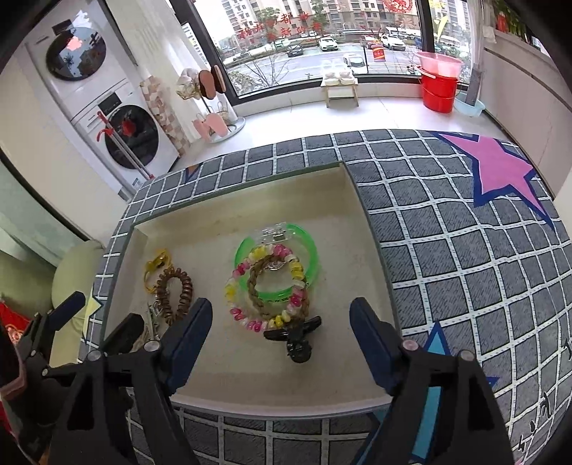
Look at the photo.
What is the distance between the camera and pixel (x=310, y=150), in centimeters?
27.8 centimeters

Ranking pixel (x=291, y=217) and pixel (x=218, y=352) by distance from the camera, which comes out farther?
Pixel (x=291, y=217)

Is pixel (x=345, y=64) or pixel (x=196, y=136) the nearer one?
Pixel (x=345, y=64)

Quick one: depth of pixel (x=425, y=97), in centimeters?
110.5 centimeters

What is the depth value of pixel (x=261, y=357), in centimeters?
15.8 centimeters

